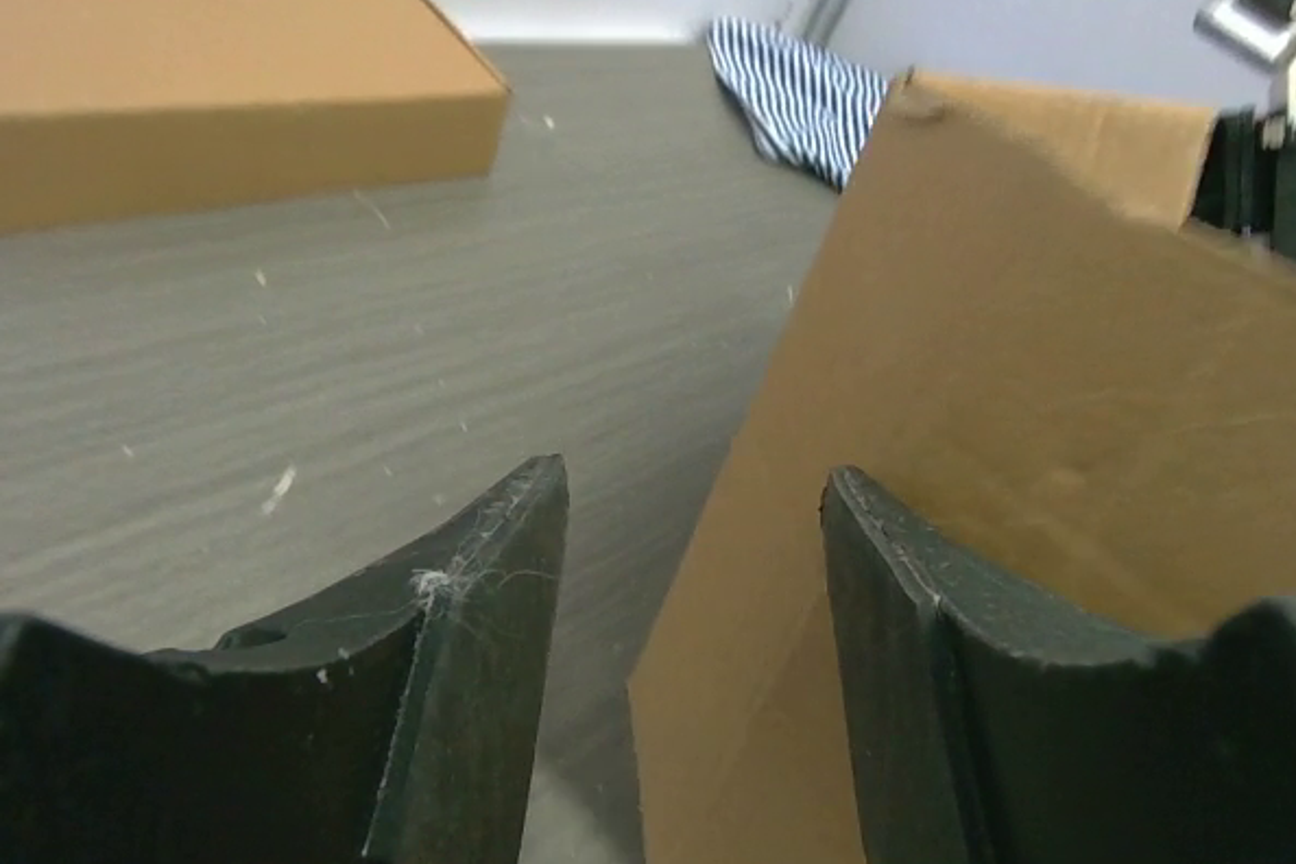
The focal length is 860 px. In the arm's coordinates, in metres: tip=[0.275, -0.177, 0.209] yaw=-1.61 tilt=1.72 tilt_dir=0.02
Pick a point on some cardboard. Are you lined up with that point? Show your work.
Cardboard: pixel (197, 64)
Going straight down, the gripper lands at: (461, 855)
Offset right in the picture ≈ -0.202 m
Offset up in the picture ≈ 0.296 m
Picture right, in the arm's axes = (cos(yaw), sin(yaw)) = (cos(-1.61), sin(-1.61)) = (-0.039, -0.999)
Picture up, in the arm's axes = (-sin(yaw), cos(yaw)) = (0.999, -0.039)
Move = offset right × picture right + offset up × picture up = -0.202 × (-0.039, -0.999) + 0.296 × (0.999, -0.039) = (0.304, 0.190) m
Target = tip + move = (0.275, -0.177) + (0.304, 0.190) = (0.579, 0.013) m
Length of the move = √(0.304² + 0.190²) = 0.358 m
Lined up (within 0.02 m)? 0.358 ≥ 0.02, so no
